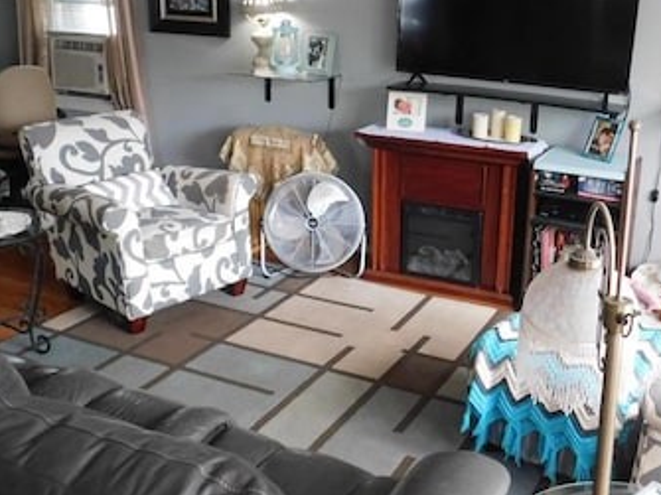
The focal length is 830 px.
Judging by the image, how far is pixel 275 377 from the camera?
3.53 meters

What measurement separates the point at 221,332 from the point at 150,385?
558 millimetres

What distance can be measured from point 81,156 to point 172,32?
1351mm

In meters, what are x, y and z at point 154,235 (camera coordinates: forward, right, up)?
(3.91, -0.80, 0.06)

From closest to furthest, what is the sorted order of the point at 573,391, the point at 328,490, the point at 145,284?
1. the point at 328,490
2. the point at 573,391
3. the point at 145,284

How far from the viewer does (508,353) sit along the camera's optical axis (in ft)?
9.16

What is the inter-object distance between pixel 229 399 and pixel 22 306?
4.76 ft

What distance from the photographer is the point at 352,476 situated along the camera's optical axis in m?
2.10

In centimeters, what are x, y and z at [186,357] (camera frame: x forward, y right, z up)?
(372, -62, -48)

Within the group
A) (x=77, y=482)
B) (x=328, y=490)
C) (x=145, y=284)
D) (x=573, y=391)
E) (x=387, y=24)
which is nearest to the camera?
(x=77, y=482)

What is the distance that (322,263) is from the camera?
4.53 m

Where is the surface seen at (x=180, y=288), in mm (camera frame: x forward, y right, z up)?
(4036, -703, -194)

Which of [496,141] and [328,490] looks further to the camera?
[496,141]

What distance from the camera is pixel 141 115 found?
5441 millimetres

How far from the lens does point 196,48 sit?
523cm

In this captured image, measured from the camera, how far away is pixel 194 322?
408 centimetres

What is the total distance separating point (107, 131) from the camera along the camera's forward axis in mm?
4408

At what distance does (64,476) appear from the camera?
4.42 feet

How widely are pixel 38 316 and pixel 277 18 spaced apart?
2.11m

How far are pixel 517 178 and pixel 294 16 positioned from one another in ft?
5.51

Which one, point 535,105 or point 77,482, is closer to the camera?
point 77,482

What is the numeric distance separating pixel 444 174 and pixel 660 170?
3.59 feet
